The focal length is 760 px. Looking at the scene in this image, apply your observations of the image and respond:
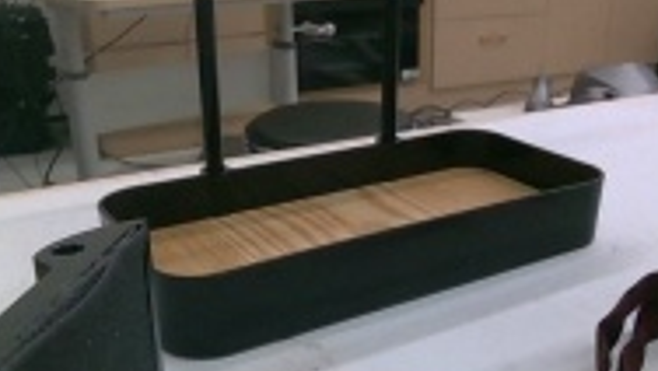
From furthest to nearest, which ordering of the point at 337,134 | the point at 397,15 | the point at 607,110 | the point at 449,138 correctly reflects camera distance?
the point at 337,134
the point at 607,110
the point at 449,138
the point at 397,15

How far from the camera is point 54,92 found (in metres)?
2.704

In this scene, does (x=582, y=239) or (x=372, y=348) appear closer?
(x=372, y=348)

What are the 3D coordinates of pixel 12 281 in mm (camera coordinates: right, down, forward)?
(-125, 39, 311)

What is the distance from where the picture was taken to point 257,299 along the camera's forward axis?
248 mm

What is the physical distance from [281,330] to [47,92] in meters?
2.640

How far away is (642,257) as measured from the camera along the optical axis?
0.311 m

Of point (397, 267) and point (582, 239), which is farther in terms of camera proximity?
point (582, 239)

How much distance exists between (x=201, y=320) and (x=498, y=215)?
4.73 inches

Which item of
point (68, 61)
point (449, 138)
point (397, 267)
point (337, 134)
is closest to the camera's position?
point (397, 267)

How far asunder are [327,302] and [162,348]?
0.057 metres

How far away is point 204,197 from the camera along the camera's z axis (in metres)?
0.338

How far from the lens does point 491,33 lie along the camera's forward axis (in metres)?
3.094

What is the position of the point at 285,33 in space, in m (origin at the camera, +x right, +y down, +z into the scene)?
(-0.112, -0.408, 2.092)

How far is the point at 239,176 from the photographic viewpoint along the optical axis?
13.60 inches

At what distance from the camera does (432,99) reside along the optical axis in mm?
3095

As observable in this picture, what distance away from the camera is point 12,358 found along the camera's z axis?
6.7 cm

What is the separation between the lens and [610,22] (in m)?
3.305

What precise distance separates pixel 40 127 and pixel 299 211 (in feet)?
8.452

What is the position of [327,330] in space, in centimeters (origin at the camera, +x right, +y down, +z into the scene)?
(0.0, 5.1, 26.4)

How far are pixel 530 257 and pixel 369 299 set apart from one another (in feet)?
0.257

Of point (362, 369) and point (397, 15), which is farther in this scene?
point (397, 15)

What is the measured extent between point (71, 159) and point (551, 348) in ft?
8.447
